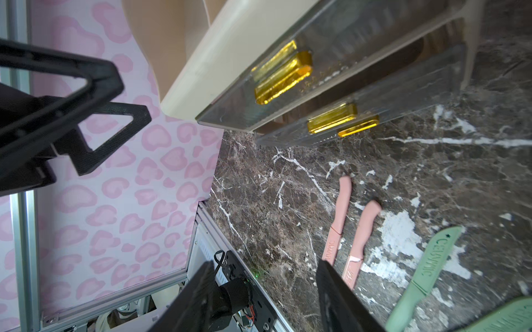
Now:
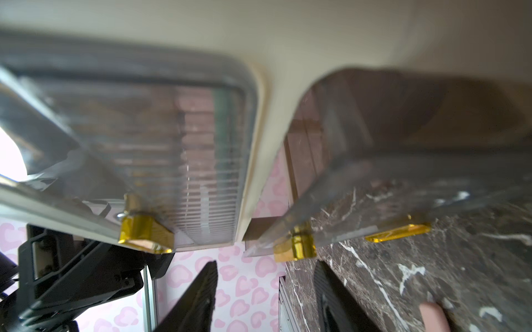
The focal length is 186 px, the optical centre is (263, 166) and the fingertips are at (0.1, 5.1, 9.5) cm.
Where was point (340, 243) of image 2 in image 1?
[283, 158]
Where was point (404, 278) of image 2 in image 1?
[330, 169]
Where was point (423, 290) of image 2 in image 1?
[340, 172]
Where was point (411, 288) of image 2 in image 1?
[333, 173]
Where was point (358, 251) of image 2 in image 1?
[300, 160]
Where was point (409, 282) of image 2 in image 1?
[333, 170]
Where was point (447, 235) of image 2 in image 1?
[361, 141]
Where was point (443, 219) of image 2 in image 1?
[362, 133]
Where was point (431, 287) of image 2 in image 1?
[346, 169]
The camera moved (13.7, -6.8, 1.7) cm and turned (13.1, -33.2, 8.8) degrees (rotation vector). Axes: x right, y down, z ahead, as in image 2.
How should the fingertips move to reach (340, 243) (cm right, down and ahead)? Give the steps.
Match in image 1: (283, 158)
Lens distortion: small
Corrected for the turn = (283, 158) rotated by (-13.1, 33.2, -8.8) degrees = (419, 192)
Shift in x = 419 - 340 = 79 px
Pixels from centre = 419 - 263 = 156 px
Depth = (focal length · move right - pixels from centre · move ahead) / shift = (186 · 13.7 - 156 · 1.7) / 79 = (2548.2 - 265.2) / 79 = 2283 / 79 = 28.9 cm
Right of the camera ≈ 11.8 cm
Down from the camera ≈ 11.2 cm
Offset = (right, down, depth) - fingertips = (11.8, 11.2, 28.9) - (0.1, 5.1, 9.5) = (11.7, 6.1, 19.4) cm
If I closed now, would that point be between the fingertips? no
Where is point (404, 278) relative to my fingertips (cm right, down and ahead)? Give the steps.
Match in image 1: (330, 169)
Lens distortion: small
Corrected for the turn = (330, 169) rotated by (-13.1, 33.2, -8.8) degrees = (520, 199)
Shift in x = 520 - 404 = 116 px
Pixels from centre = 520 - 263 = 257 px
Depth = (focal length · move right - pixels from centre · move ahead) / shift = (186 · 13.7 - 257 · 1.7) / 116 = (2548.2 - 436.9) / 116 = 2111.3 / 116 = 18.2 cm
Right of the camera ≈ 13.7 cm
Down from the camera ≈ 10.2 cm
Offset = (right, down, depth) - fingertips = (13.7, 10.2, 18.2) - (0.1, 5.1, 9.5) = (13.6, 5.1, 8.7) cm
If I closed now, would that point be between the fingertips? no
